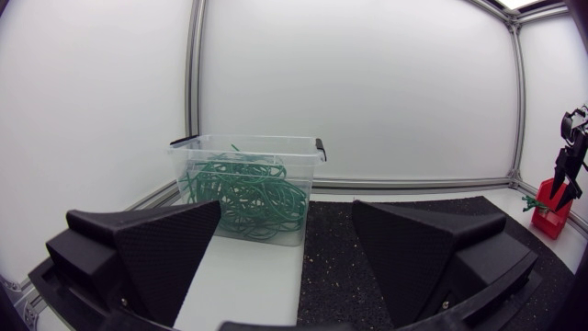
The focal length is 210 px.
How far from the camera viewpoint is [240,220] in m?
0.349

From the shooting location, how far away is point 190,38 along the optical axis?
1.800ft

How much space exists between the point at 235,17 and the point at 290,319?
76.1 cm

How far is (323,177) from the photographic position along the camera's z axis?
626 mm

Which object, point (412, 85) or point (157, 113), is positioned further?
point (412, 85)

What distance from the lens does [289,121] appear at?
2.033 ft

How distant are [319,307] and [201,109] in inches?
25.08

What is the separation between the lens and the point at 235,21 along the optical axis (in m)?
0.574

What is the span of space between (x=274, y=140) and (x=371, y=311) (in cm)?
38.6

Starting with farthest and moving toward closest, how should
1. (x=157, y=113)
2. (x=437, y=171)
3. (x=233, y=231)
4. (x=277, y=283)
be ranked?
(x=437, y=171)
(x=157, y=113)
(x=233, y=231)
(x=277, y=283)

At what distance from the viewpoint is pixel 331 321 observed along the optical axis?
17.7 cm

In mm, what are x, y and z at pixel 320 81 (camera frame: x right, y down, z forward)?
(102, -202, 585)

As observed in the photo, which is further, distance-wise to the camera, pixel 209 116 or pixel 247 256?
pixel 209 116

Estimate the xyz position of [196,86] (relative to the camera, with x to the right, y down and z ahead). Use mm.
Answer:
(-278, -196, 587)

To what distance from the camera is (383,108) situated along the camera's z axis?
575mm

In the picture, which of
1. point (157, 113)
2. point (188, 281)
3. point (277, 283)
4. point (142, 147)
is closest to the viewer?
point (188, 281)

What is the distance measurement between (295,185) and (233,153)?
0.105 metres

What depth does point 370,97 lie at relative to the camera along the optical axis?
1.885 feet

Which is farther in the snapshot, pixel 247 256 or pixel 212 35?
pixel 212 35

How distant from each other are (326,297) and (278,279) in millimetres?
80

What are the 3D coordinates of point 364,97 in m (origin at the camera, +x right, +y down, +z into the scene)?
(0.235, -0.155, 0.577)

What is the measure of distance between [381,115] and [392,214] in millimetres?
584

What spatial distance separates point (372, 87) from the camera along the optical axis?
567mm
